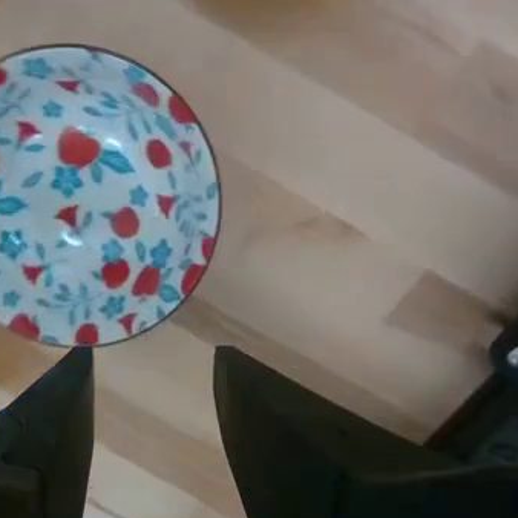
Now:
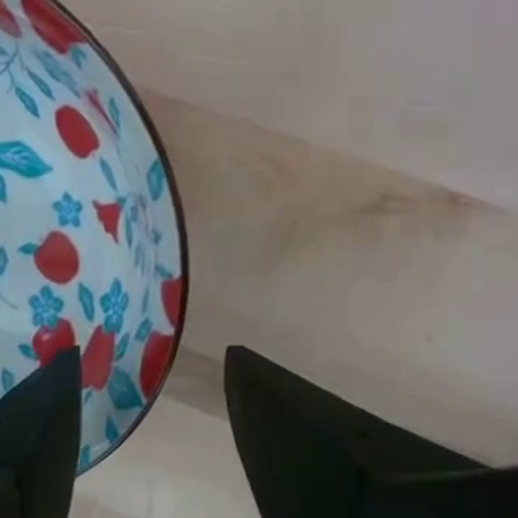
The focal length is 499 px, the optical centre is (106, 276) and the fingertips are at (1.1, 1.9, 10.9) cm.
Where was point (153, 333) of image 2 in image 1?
[193, 263]
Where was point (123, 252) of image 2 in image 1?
[171, 224]
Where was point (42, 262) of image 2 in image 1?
[114, 224]
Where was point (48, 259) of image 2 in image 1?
[118, 223]
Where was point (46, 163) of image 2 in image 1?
[132, 166]
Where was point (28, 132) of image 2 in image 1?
[126, 147]
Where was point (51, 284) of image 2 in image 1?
[117, 237]
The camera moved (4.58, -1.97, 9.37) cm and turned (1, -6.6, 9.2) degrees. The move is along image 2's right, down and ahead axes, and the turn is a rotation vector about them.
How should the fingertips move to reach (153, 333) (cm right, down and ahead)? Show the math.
In image 1: (193, 263)
Lens distortion: small
Corrected for the turn = (193, 263) rotated by (-1, 6.6, -9.2) degrees = (251, 253)
Parallax in x = 251 - 153 = 98 px
Pixels from centre = 251 - 106 = 145 px
Depth = (focal length * move right - pixels from centre * move ahead) / parallax = (499 * 4.58 - 145 * 9.37) / 98 = (2285.42 - 1358.65) / 98 = 926.77 / 98 = 9.5 cm
Right of the camera = (x - centre x) * depth / focal length = (153 - 106) * 9.5 / 499 = 0.9 cm
Down from the camera = (y - centre y) * depth / focal length = (333 - 276) * 9.5 / 499 = 1.1 cm
From the fingertips = (right, down, depth) - fingertips = (0.9, 1.1, 9.5) - (1.1, 1.9, 10.9) = (-0.2, -0.8, -1.4) cm
Between the fingers? maybe
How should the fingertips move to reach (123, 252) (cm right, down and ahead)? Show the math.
In image 1: (171, 224)
Lens distortion: small
Corrected for the turn = (171, 224) rotated by (-1, 6.6, -9.2) degrees = (221, 217)
Parallax in x = 221 - 123 = 98 px
Pixels from centre = 221 - 106 = 115 px
Depth = (focal length * move right - pixels from centre * move ahead) / parallax = (499 * 4.58 - 115 * 9.37) / 98 = (2285.42 - 1077.55) / 98 = 1207.87 / 98 = 12.3 cm
Right of the camera = (x - centre x) * depth / focal length = (123 - 106) * 12.3 / 499 = 0.4 cm
Down from the camera = (y - centre y) * depth / focal length = (252 - 276) * 12.3 / 499 = -0.6 cm
From the fingertips = (right, down, depth) - fingertips = (0.4, -0.6, 12.3) - (1.1, 1.9, 10.9) = (-0.7, -2.5, 1.4) cm
Between the fingers? no
